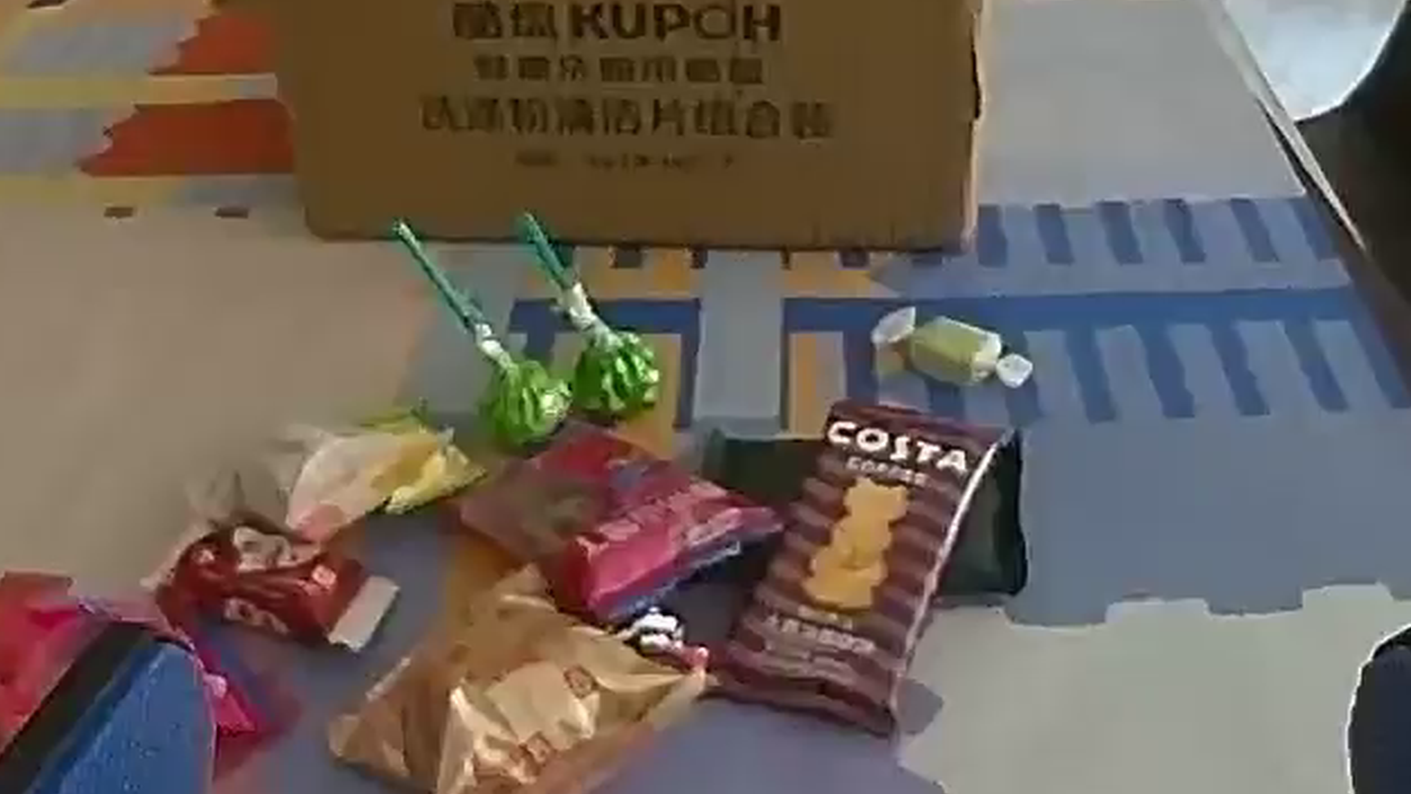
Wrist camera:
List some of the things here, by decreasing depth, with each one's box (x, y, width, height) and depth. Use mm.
wrapped green candy: [872, 307, 160, 81], 409 mm
green lollipop: [518, 214, 147, 210], 389 mm
green lollipop: [392, 221, 178, 232], 378 mm
red candy packet: [455, 426, 325, 197], 325 mm
red candy packet: [158, 521, 239, 129], 321 mm
maroon Costa snack packet: [712, 402, 291, 331], 317 mm

